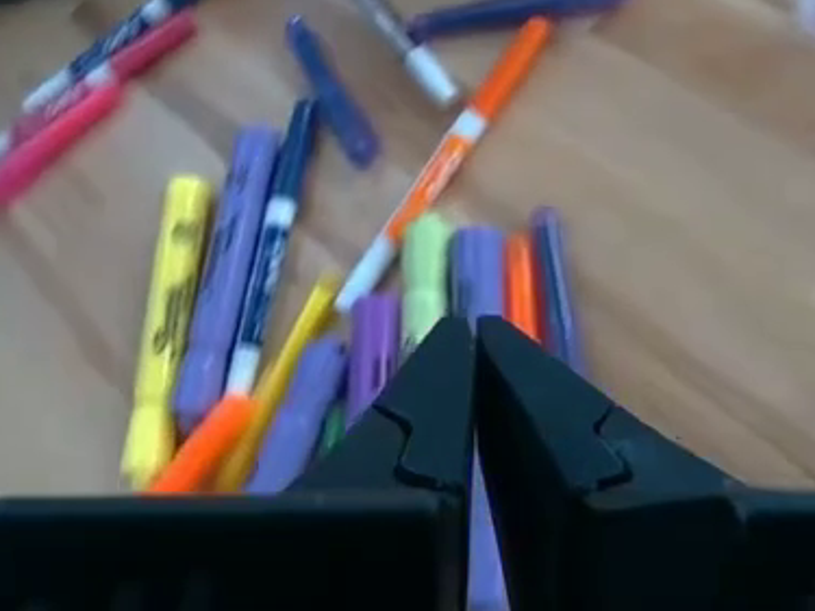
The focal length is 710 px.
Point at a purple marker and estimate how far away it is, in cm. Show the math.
Location: (255, 146)
Edge pixels: (187, 432), (262, 126)
Apparent size = √((262 − 187)² + (432 − 126)²) = 315 px
Physical size ≈ 12.4 cm
Distance = focal length × physical size ÷ apparent size = 710 × 12.4 ÷ 315 = 27.9 cm
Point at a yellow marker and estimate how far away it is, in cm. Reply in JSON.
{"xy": [148, 449], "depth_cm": 25.4}
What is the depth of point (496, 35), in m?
0.290
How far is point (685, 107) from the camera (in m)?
0.254
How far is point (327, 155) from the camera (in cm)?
29.5
